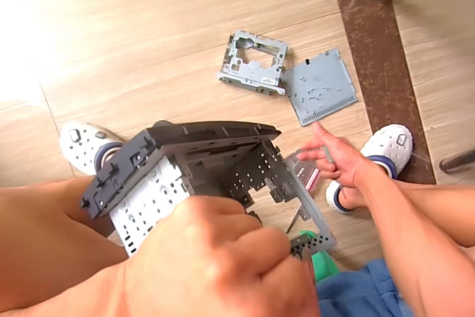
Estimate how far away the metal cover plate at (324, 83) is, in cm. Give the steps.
Opposite edges: (289, 99), (349, 74)
Real span ~ 17.4 cm
Apparent span = sqrt((349 - 289)**2 + (99 - 74)**2) = 65 px
Focal length ~ 250 px
Depth = focal length * real span / apparent span = 250 * 17.4 / 65 = 66.9 cm
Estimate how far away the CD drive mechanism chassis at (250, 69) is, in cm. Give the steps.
Opposite edges: (218, 73), (285, 91)
Real span ~ 17.6 cm
Apparent span = sqrt((285 - 218)**2 + (91 - 73)**2) = 69 px
Depth = focal length * real span / apparent span = 250 * 17.6 / 69 = 63.8 cm
